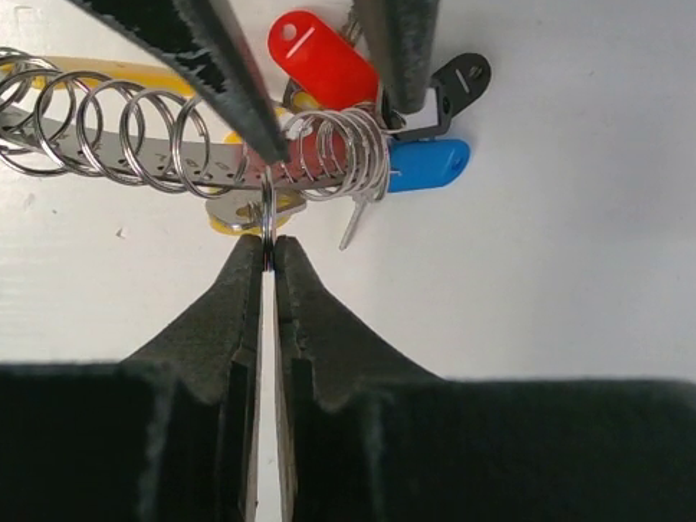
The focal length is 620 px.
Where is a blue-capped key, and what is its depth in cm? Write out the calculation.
Position in the image: (429, 163)
Edges: (427, 141), (431, 187)
Apparent size = √((431 - 427)² + (187 - 141)²) = 46 px
Physical size ≈ 1.8 cm
Distance from the camera = focal length · physical size / apparent size = 620 · 1.8 / 46 = 24.3 cm
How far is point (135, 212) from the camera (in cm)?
25.6
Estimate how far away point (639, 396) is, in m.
0.033
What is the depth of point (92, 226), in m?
0.257
